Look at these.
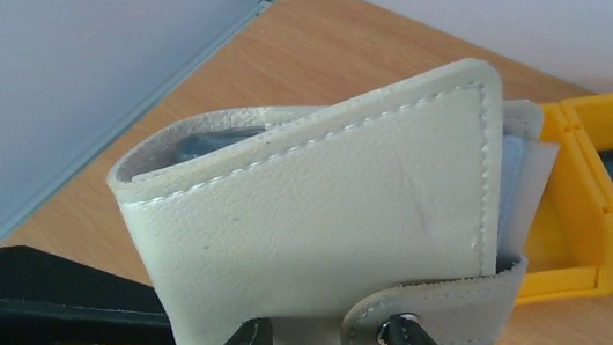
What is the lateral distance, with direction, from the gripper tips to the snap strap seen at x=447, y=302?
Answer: 0.024 m to the right.
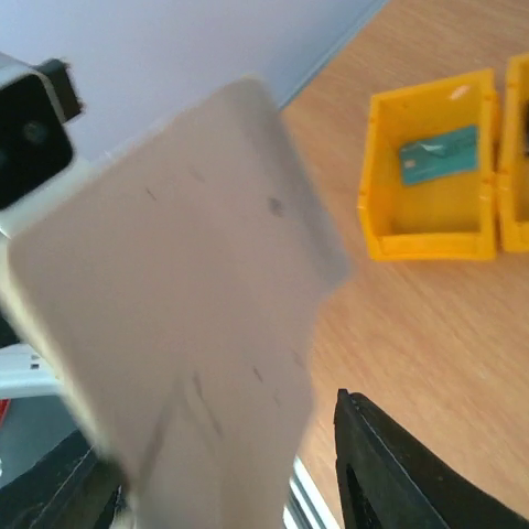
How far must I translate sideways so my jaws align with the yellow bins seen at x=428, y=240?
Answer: 0.184 m to the right.
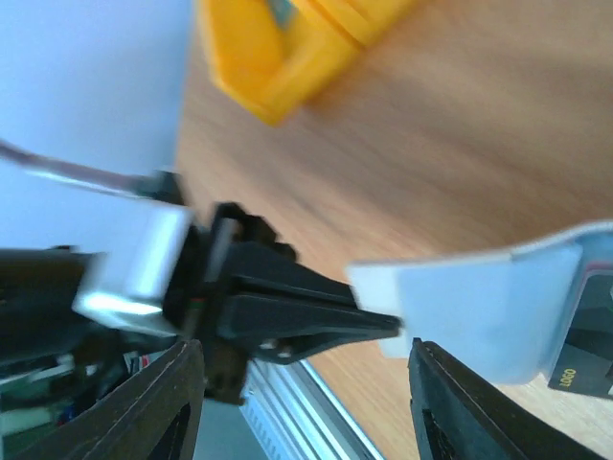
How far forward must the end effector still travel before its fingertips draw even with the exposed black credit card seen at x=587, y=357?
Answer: Roughly 0.044 m.
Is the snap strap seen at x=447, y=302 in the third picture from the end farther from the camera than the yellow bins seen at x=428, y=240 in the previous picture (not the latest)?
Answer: No.
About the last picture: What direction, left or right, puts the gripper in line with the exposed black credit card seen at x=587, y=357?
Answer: Right.
